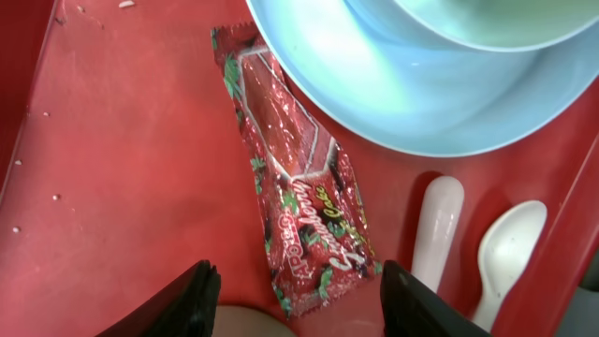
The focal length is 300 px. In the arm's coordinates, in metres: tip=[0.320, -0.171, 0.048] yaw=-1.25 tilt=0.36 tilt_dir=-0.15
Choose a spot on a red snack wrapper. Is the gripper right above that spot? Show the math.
Red snack wrapper: at (299, 201)
Where the gripper would land: (279, 226)
Error right in the image: about 0.009 m
Error up in the image: about 0.012 m
Image right, in the arm's axes = (cos(yaw), sin(yaw)) = (cos(-1.25), sin(-1.25)) = (0.315, -0.949)
Image up, in the arm's axes = (-sin(yaw), cos(yaw)) = (0.949, 0.315)
Move = error right * image right + error up * image up = 0.009 * (0.315, -0.949) + 0.012 * (0.949, 0.315) = (0.014, -0.005) m
New position = tip + move = (0.320, -0.171) + (0.014, -0.005) = (0.334, -0.176) m
Length of the move = sqrt(0.014^2 + (-0.005)^2) = 0.015 m
Lined up (within 0.02 m)? 0.015 < 0.02, so yes
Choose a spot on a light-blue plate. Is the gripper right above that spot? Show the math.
Light-blue plate: at (393, 89)
Where the gripper would land: (279, 226)
Error right in the image: about 0.055 m
Error up in the image: about 0.065 m
Image right, in the arm's axes = (cos(yaw), sin(yaw)) = (cos(-1.25), sin(-1.25)) = (0.315, -0.949)
Image up, in the arm's axes = (-sin(yaw), cos(yaw)) = (0.949, 0.315)
Move = error right * image right + error up * image up = 0.055 * (0.315, -0.949) + 0.065 * (0.949, 0.315) = (0.079, -0.032) m
New position = tip + move = (0.320, -0.171) + (0.079, -0.032) = (0.399, -0.203) m
Length of the move = sqrt(0.079^2 + (-0.032)^2) = 0.085 m
Lined up (within 0.02 m)? 0.085 >= 0.02, so no
